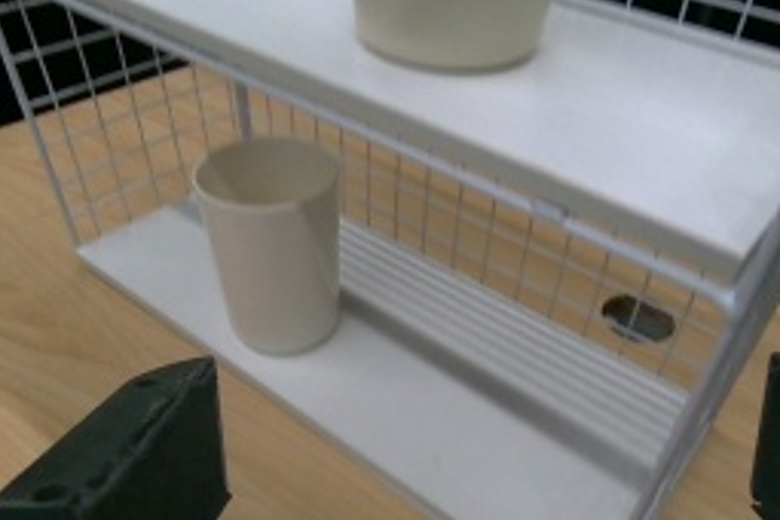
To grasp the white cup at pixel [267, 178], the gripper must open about 2.4 inches.
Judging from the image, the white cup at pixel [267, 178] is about 4.6 inches long.
